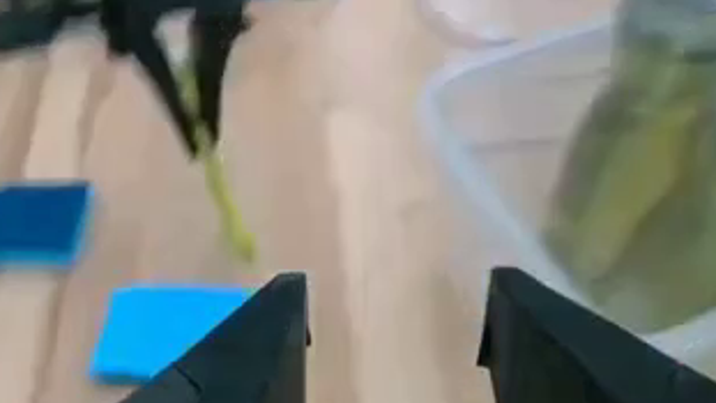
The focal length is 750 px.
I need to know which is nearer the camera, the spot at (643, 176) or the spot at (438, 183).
spot at (643, 176)
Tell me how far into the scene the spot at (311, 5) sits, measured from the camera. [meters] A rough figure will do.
0.69
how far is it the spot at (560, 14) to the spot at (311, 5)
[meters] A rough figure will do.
0.23
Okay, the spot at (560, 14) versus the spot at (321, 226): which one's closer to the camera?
spot at (321, 226)
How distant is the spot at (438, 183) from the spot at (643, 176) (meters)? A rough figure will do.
0.19
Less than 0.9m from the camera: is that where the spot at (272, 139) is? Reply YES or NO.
YES
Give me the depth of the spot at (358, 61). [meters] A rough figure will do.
0.63
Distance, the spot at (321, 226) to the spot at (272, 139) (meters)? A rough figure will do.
0.10
